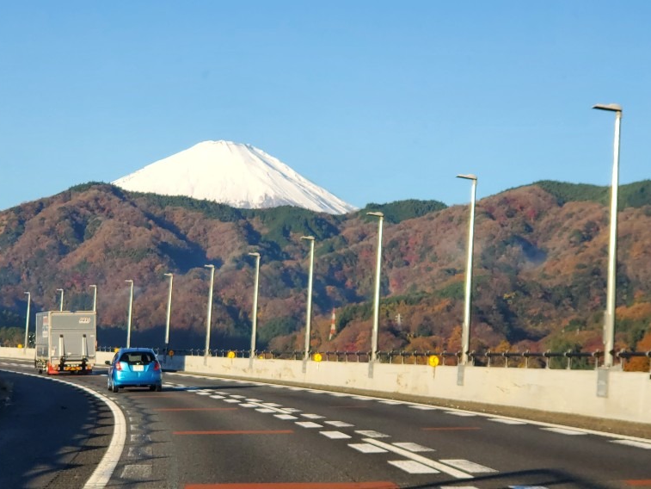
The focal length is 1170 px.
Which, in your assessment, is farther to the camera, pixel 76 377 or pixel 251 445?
pixel 76 377

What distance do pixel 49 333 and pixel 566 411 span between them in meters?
46.3

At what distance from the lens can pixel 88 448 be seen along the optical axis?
16.6 m

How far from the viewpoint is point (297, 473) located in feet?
43.7

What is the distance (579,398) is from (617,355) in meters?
1.15

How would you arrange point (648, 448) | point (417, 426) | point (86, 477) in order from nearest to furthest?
point (86, 477) → point (648, 448) → point (417, 426)

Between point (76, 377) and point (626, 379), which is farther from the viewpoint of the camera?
point (76, 377)

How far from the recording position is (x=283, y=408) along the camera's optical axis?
1082 inches

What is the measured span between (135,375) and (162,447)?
23.6m

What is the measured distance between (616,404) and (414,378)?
1517 cm

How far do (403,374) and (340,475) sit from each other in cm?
2523

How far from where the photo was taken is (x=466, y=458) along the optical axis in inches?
580

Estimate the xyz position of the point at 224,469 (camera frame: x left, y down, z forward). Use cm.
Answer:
(119, 265, 1382)

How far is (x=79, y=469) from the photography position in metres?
13.8

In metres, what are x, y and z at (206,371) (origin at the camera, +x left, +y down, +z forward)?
(7.18, 7.67, 70.91)

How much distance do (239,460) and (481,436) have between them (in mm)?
5092

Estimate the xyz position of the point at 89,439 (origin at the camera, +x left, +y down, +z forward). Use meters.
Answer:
(3.71, 3.07, 18.40)

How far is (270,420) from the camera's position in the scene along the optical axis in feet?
75.0

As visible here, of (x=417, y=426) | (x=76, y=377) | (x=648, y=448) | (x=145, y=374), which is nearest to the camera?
(x=648, y=448)

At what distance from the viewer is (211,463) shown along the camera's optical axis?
14.5 metres

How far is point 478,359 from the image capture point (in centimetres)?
3509

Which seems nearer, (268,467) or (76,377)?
(268,467)

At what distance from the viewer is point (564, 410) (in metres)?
24.6
